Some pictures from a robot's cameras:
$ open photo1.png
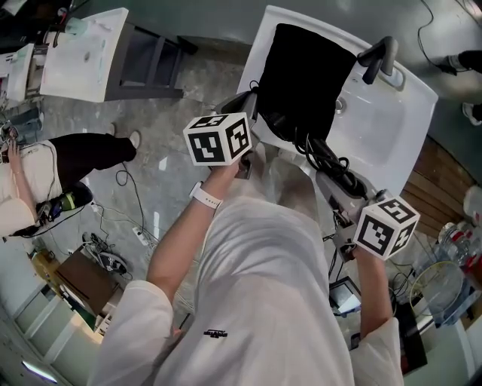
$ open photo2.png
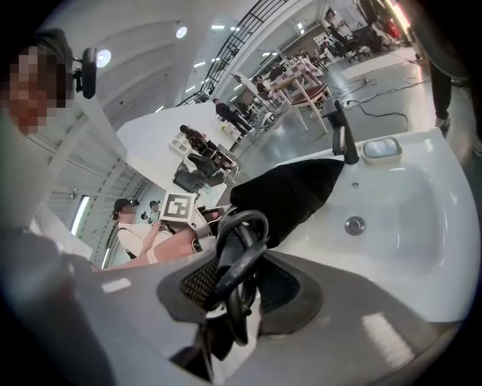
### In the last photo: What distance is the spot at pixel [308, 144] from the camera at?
Roughly 4 ft from the viewpoint.

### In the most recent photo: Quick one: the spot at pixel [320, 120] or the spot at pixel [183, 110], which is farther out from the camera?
That would be the spot at pixel [183, 110].

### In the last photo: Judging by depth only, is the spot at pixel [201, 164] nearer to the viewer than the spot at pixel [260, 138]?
Yes.

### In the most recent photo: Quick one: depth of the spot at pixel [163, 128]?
Its depth is about 9 ft.

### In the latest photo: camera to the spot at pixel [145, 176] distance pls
7 ft.

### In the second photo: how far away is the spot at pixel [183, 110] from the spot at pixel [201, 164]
10 ft

